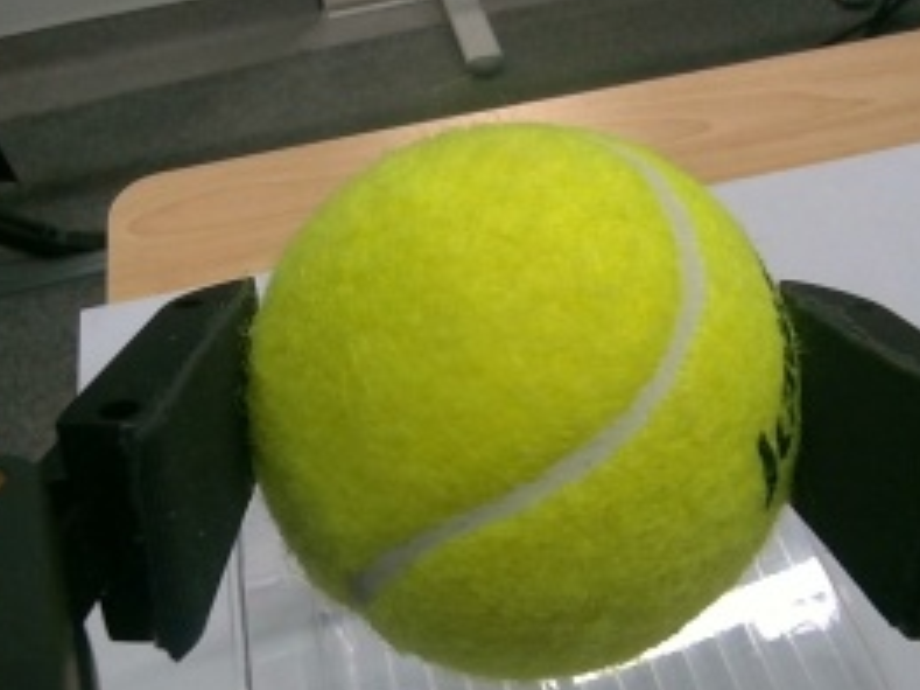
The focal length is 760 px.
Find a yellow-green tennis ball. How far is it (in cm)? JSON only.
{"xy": [519, 390], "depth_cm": 7.8}
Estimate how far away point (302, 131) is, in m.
1.426
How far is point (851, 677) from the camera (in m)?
0.210
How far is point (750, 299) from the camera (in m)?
0.087
